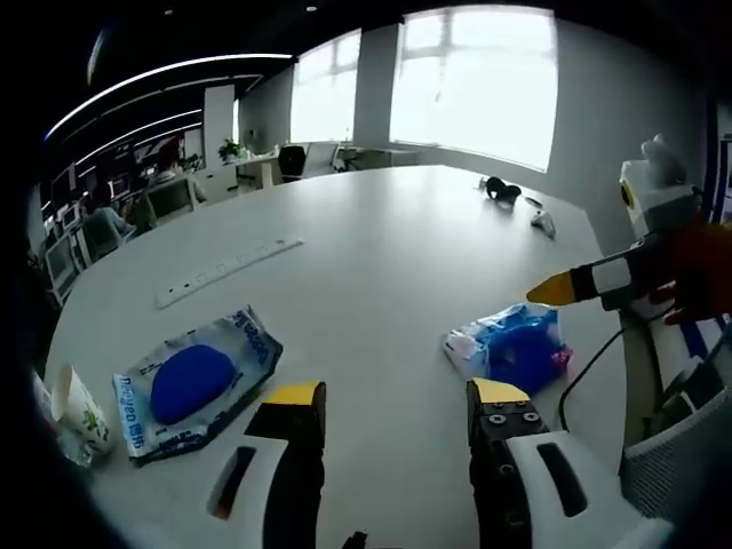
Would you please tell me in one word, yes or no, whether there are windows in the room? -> Yes
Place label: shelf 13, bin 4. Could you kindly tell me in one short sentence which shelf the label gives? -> The label gives shelf 13.
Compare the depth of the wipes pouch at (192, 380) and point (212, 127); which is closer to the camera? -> The wipes pouch at (192, 380).
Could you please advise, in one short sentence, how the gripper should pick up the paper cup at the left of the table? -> Grip it gently around its sides so that the thin paper doesn't get crushed.
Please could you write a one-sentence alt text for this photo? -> A robot gripper with yellow tips reaches over a white table holding soft packs and a power strip in an office.
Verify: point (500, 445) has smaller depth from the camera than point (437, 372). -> Yes.
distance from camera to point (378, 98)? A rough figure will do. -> 230 centimeters.
